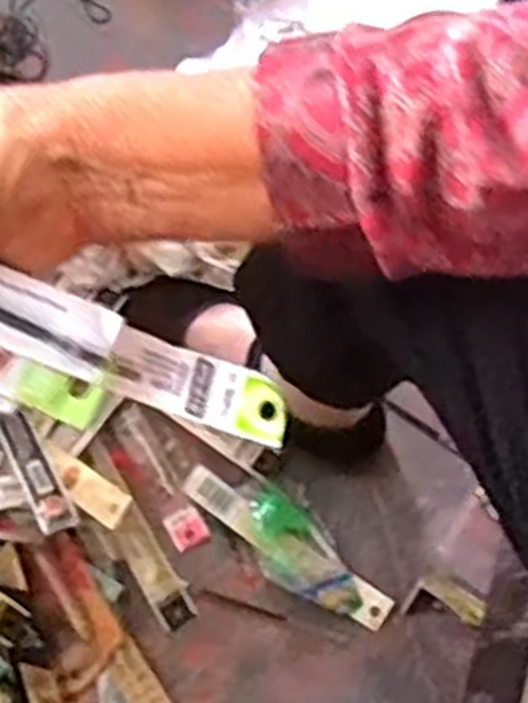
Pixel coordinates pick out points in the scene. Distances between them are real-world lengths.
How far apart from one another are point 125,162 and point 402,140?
86 millimetres

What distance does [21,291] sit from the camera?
31.7 centimetres

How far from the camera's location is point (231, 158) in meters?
0.304

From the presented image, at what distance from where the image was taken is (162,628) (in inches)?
28.75

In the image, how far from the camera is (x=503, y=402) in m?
0.421

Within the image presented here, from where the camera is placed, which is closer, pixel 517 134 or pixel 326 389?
pixel 517 134

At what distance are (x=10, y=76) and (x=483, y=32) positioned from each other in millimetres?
671

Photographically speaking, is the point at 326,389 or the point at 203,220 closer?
the point at 203,220

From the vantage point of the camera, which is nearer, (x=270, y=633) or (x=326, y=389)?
(x=326, y=389)

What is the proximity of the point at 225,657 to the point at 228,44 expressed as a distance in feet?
1.779

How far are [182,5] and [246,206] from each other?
26.19 inches

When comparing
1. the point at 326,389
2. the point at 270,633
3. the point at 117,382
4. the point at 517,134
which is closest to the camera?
the point at 517,134

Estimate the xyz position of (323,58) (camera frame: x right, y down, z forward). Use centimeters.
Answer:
(1.9, -9.2, 30.2)

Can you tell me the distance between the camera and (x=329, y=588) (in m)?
0.740

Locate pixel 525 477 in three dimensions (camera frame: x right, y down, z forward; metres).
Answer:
(0.112, 0.053, 0.430)

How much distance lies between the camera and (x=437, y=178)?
0.307m

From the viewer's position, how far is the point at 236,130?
0.982ft

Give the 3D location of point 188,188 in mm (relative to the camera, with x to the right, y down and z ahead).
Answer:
(-24, -53, 310)

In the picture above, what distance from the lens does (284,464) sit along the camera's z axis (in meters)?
0.769

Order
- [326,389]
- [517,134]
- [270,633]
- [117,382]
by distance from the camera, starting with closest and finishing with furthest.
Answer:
[517,134]
[117,382]
[326,389]
[270,633]

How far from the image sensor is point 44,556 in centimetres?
71.1

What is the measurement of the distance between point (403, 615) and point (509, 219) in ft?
1.599

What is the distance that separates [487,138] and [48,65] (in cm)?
67.8
